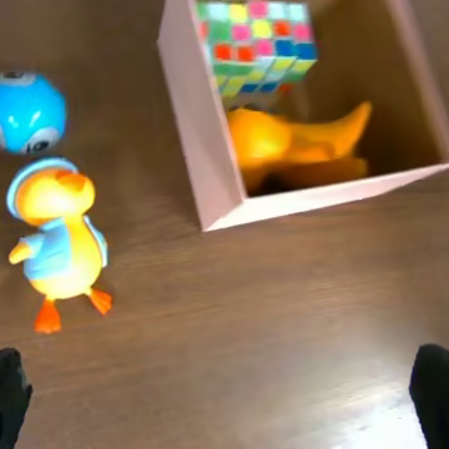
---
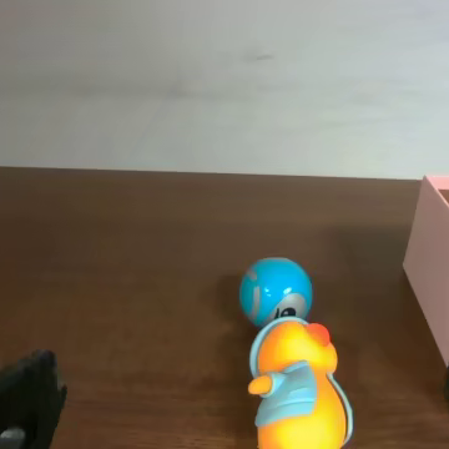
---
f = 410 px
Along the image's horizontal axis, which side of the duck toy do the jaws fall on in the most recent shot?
left

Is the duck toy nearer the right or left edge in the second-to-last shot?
left

